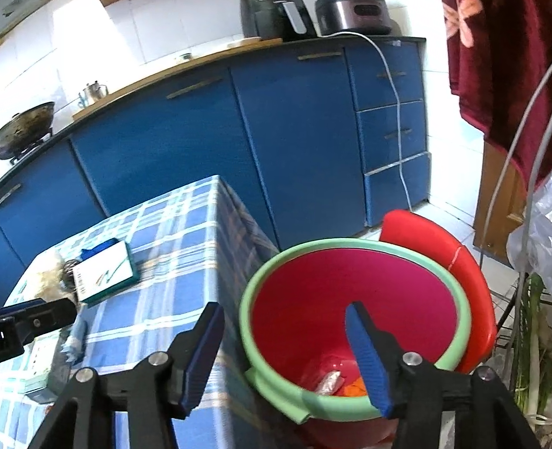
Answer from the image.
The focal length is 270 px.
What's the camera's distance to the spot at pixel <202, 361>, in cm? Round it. 8 centimeters
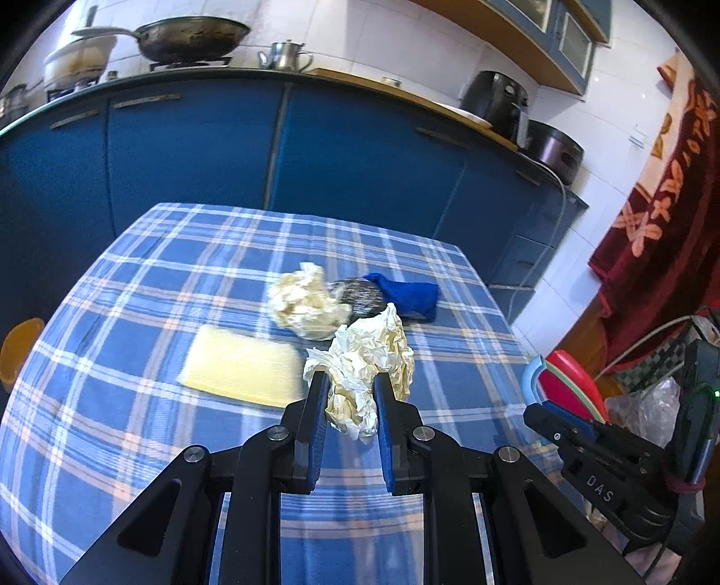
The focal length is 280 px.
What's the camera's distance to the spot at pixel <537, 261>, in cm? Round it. 104 centimeters
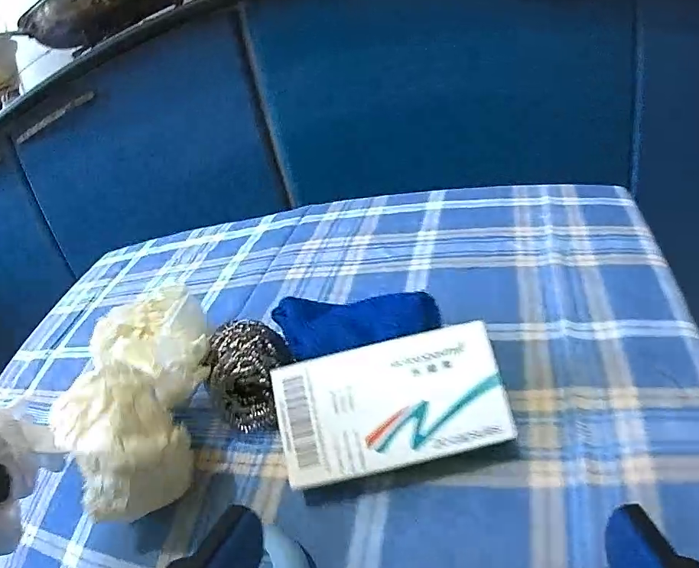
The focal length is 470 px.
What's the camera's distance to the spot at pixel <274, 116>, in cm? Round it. 55 centimeters
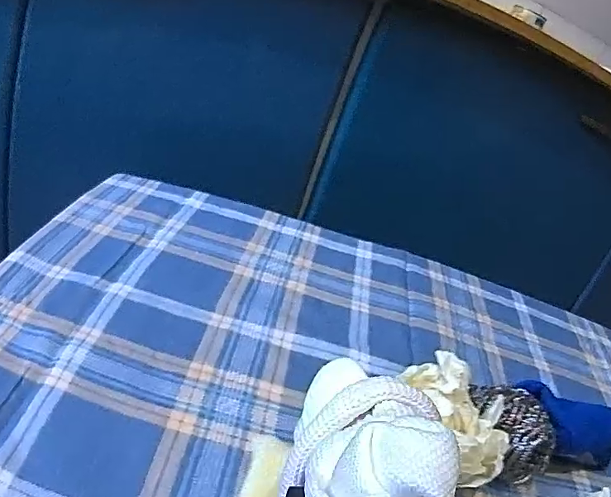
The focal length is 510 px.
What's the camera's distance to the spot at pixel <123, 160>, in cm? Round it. 58 centimeters
